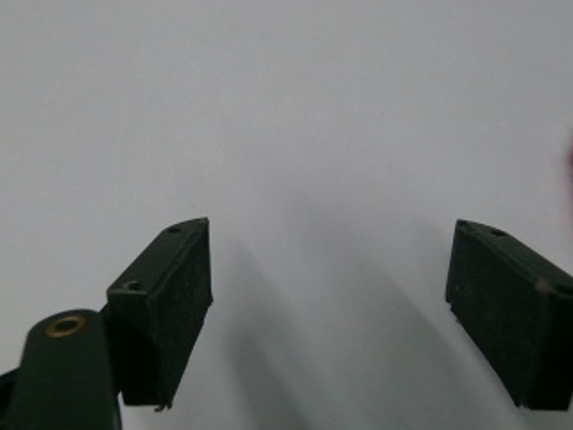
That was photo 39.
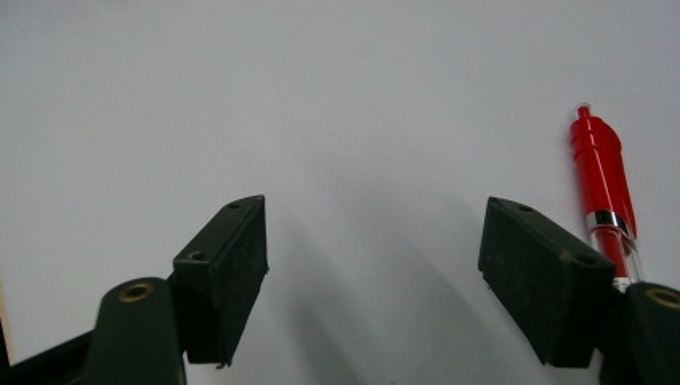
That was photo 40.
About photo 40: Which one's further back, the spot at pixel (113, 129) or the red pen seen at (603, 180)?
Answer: The spot at pixel (113, 129).
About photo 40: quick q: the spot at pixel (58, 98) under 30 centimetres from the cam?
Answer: Yes.
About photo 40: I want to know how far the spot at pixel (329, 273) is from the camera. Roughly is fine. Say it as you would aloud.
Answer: Twelve centimetres.
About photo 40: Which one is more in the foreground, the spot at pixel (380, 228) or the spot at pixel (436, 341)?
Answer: The spot at pixel (436, 341).
